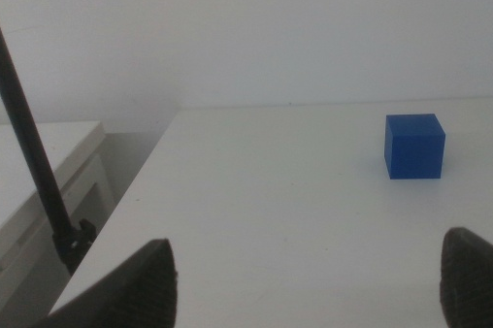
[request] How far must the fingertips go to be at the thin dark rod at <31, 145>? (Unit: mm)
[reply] 396 millimeters.
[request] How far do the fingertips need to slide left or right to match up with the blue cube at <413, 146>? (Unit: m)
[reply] Right: 0.113 meters.
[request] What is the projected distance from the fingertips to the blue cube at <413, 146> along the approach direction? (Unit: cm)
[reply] 31.6 centimeters.
